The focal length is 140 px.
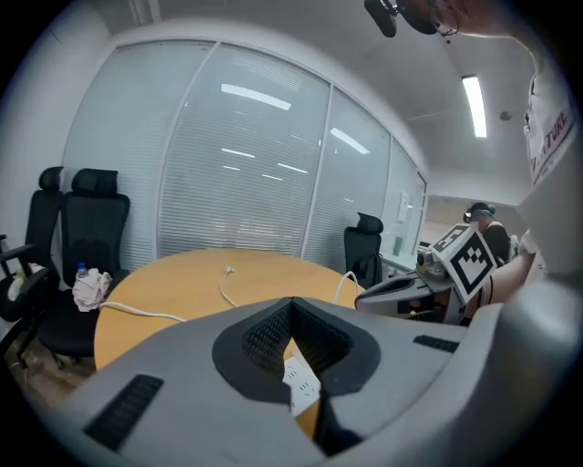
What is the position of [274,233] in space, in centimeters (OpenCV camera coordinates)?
(-11.5, 1.5, 99.3)

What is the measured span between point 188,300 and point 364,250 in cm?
124.8

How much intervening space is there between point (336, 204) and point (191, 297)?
1.183 meters

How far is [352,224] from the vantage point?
132.3 cm

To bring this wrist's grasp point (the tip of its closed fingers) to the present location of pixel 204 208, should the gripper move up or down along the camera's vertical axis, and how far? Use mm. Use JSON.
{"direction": "up", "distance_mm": 194}

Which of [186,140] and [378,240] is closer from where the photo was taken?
[186,140]

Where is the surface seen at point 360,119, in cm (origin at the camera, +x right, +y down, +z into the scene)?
(73.3, -116.6, 111.4)

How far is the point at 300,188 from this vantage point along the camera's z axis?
1.004m

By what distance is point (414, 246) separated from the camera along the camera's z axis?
231.8cm

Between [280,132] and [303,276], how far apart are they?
37.62 inches

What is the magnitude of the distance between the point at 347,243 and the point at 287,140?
91.0cm

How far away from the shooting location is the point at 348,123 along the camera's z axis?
106.3cm

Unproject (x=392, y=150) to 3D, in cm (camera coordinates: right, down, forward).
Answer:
(135.0, -107.5, 141.8)

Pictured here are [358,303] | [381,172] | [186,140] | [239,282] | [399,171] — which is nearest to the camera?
[358,303]

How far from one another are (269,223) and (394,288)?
33.84 inches

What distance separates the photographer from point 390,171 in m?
1.461

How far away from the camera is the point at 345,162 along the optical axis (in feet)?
3.714

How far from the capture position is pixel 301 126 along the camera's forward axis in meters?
0.899

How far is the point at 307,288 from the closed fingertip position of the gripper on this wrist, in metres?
0.478

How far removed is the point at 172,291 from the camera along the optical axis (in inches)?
12.90

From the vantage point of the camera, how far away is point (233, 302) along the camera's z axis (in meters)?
0.370

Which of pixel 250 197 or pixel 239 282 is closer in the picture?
pixel 239 282

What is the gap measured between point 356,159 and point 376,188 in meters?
0.454

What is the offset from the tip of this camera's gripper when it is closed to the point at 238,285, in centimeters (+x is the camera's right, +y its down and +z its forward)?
(-20.1, 14.7, 36.0)

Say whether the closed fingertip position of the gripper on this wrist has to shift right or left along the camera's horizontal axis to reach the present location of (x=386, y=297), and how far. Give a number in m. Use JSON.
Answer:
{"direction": "right", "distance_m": 0.114}

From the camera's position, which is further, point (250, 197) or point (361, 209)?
point (361, 209)

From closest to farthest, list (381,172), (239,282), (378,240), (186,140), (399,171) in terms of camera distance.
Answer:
(239,282) → (186,140) → (378,240) → (381,172) → (399,171)
